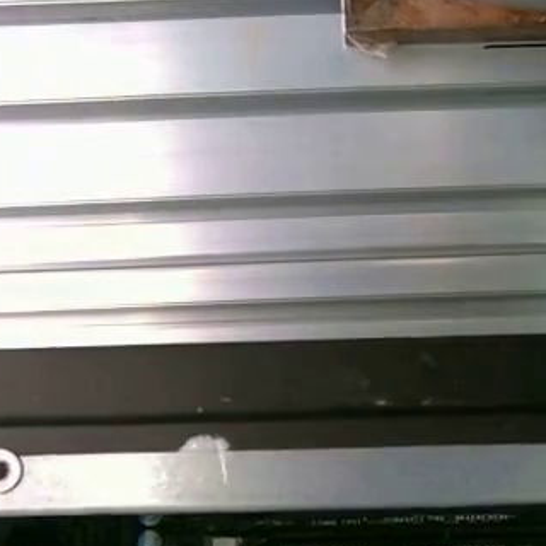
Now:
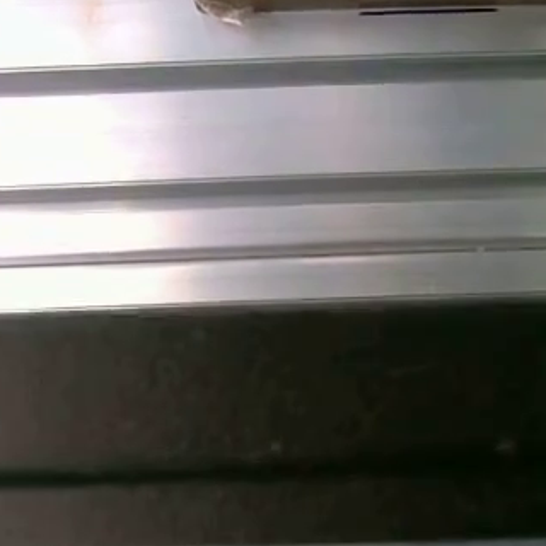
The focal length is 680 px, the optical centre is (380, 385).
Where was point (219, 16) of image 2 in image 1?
[367, 50]
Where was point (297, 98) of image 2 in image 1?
[431, 120]
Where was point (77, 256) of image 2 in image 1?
[243, 256]
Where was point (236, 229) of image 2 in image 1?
[379, 233]
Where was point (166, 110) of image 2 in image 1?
[318, 130]
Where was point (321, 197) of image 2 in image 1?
[452, 205]
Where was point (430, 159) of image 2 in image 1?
[545, 173]
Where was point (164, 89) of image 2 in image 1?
[317, 112]
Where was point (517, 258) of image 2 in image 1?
out of view
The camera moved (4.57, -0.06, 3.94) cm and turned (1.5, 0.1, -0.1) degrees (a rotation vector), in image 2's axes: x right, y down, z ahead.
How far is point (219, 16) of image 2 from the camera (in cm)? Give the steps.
Same point in image 1: (367, 50)
Lens distortion: too large to triangulate
Depth by eye ≈ 21.7 cm
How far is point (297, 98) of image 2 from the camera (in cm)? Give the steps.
Same point in image 1: (431, 120)
Lens distortion: small
With the camera's turn undone = (431, 120) rotated by (-1.5, -0.1, 0.1) degrees = (430, 140)
Disparity in x = 430 - 297 = 133 px
Pixels from centre = 430 - 380 = 50 px
Depth = (focal length × move right - pixels from centre × move ahead) / disparity = (680 × 4.57 - 50 × 3.94) / 133 = (3107.6 - 197) / 133 = 2910.6 / 133 = 21.9 cm
